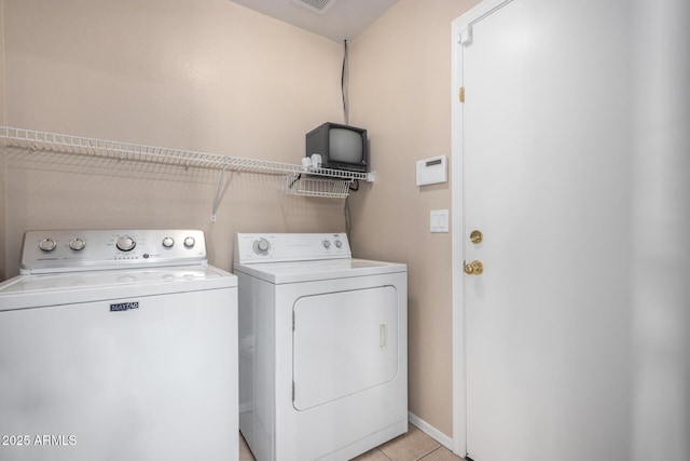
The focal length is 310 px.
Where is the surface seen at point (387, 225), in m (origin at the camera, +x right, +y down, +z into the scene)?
(0.27, -0.03, 1.99)

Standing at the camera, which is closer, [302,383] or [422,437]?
[302,383]

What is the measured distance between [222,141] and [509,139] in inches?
60.4

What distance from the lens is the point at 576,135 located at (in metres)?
1.12

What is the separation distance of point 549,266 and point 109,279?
1666mm

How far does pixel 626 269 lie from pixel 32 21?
103 inches

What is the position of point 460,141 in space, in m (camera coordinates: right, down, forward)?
(0.56, -0.43, 1.51)

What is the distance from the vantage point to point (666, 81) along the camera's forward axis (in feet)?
3.02

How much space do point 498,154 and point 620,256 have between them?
0.58m

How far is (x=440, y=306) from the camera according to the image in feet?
5.33

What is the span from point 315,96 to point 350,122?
0.32 meters

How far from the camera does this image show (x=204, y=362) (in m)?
1.13

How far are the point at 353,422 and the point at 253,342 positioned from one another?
1.99ft

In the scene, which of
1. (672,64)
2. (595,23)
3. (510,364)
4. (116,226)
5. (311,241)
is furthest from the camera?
(311,241)

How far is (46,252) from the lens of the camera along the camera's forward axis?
1336mm

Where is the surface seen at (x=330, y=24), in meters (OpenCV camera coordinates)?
(-0.10, -1.40, 2.12)

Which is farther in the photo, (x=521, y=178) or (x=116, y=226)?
(x=116, y=226)

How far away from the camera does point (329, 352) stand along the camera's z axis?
142cm

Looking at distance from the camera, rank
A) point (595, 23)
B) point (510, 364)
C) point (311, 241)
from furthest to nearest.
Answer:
point (311, 241), point (510, 364), point (595, 23)

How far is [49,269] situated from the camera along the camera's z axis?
132 centimetres

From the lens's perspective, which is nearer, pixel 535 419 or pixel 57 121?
pixel 535 419

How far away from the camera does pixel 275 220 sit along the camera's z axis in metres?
2.07

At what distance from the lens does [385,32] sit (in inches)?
79.0
